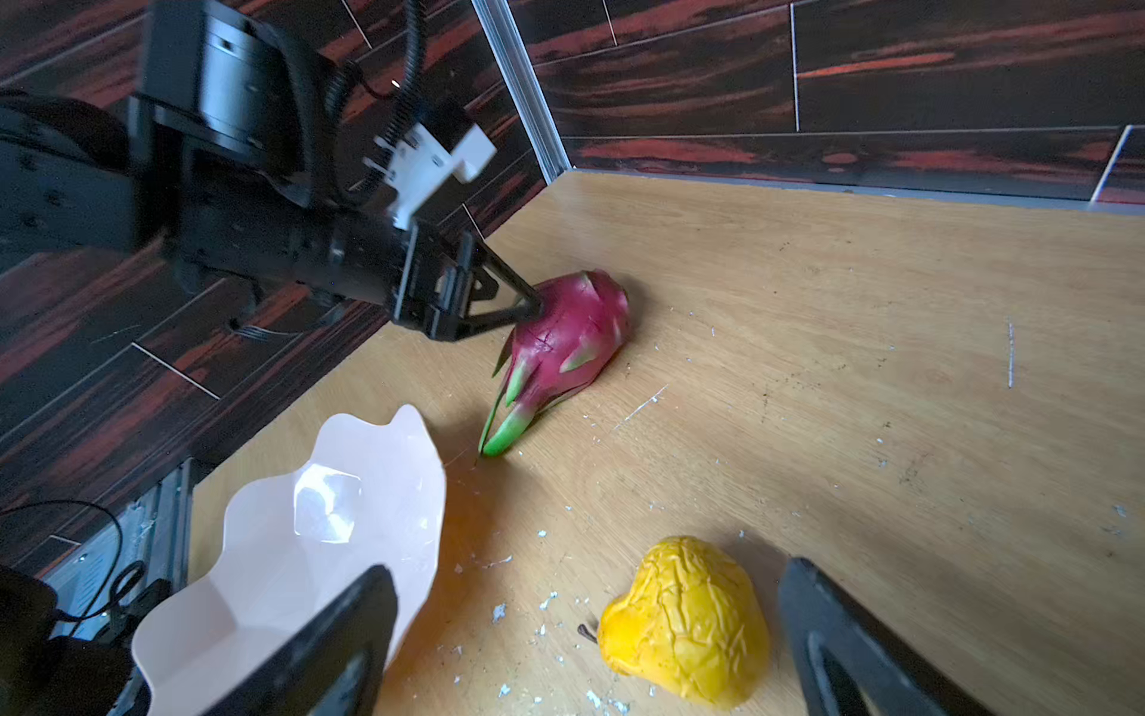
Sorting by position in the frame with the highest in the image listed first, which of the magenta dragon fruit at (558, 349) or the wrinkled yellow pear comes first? The magenta dragon fruit.
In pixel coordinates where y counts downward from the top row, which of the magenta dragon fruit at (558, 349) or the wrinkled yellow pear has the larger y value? The wrinkled yellow pear.
